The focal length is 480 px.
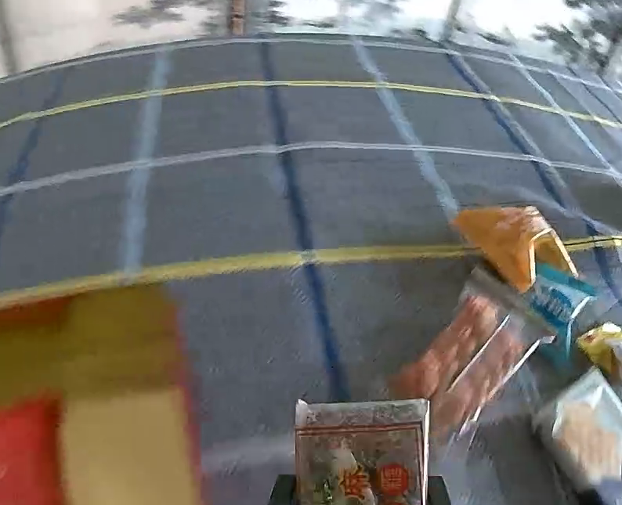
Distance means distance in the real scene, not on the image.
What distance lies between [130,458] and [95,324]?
64mm

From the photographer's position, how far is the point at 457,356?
21.9 cm

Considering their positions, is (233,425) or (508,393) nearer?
(233,425)

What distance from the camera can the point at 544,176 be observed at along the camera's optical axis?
0.374 m

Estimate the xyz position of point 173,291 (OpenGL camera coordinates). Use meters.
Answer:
(-0.076, -0.019, -0.259)

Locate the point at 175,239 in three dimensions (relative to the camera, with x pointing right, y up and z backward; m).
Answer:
(-0.082, 0.010, -0.285)

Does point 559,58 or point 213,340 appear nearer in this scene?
point 213,340

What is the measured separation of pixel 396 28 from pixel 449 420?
1.030m

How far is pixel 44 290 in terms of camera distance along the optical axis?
25.5 centimetres

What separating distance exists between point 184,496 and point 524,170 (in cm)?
34.8

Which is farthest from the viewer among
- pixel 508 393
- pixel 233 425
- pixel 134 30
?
pixel 134 30

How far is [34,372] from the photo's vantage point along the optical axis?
0.217m

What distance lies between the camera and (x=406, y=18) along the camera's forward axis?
1012 mm

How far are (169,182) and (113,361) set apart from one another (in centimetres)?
14.0

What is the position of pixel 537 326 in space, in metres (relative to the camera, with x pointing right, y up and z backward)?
(0.124, -0.037, -0.242)

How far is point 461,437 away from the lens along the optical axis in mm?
211

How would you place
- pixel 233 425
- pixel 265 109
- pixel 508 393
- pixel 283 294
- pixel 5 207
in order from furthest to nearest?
1. pixel 265 109
2. pixel 5 207
3. pixel 283 294
4. pixel 508 393
5. pixel 233 425

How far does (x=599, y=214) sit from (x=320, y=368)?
0.279 meters

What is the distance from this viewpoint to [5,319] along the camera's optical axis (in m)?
0.192

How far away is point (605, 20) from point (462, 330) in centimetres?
127.1

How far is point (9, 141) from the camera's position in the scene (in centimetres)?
36.1

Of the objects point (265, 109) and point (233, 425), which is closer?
point (233, 425)

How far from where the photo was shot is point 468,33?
107.8 cm
